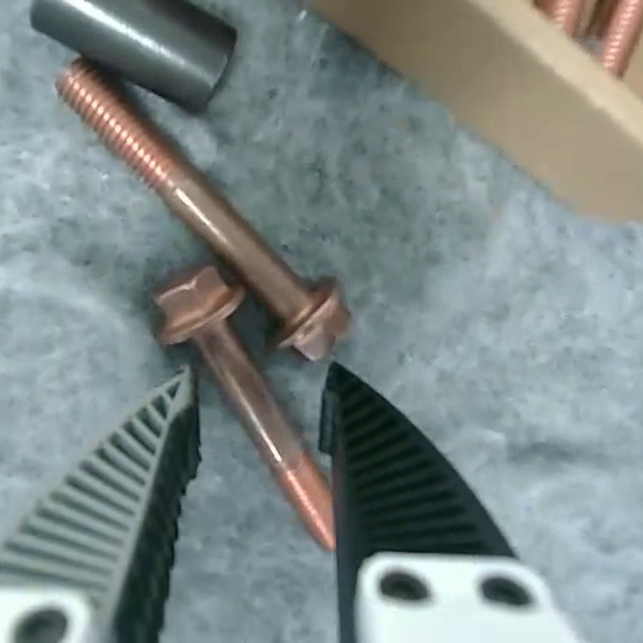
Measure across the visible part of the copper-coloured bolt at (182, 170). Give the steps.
Actual size ~ 7.3 cm
Endpoints: (93, 67), (333, 344)
Size in the image = sqrt((333 - 93)**2 + (344 - 67)**2) = 367 px
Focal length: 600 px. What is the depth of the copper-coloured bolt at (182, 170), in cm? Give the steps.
Distance = focal length * actual size / size in the image = 600 * 7.3 / 367 = 11.9 cm
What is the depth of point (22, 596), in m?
0.073
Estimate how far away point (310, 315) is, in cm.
12.5
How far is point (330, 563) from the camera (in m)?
0.142
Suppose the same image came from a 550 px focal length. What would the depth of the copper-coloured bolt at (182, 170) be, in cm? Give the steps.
Distance = focal length * actual size / size in the image = 550 * 7.3 / 367 = 10.9 cm
